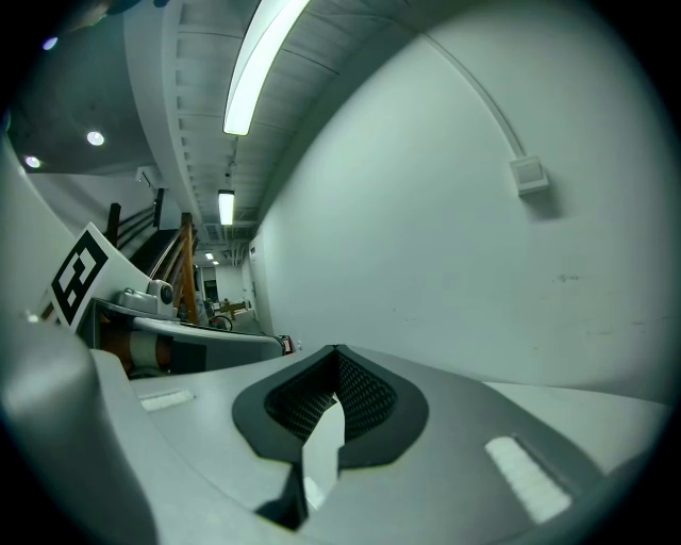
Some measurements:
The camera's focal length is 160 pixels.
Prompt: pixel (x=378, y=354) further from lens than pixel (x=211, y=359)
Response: Yes.

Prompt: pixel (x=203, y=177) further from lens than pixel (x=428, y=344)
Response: Yes.

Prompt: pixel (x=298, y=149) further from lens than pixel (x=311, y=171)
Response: Yes.

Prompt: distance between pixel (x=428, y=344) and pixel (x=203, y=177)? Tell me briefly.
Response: Somewhere around 281.2 cm.

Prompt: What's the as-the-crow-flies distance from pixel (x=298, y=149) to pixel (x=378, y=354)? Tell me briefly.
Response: Roughly 169.6 cm.

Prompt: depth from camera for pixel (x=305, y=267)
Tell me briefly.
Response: About 126.7 cm.

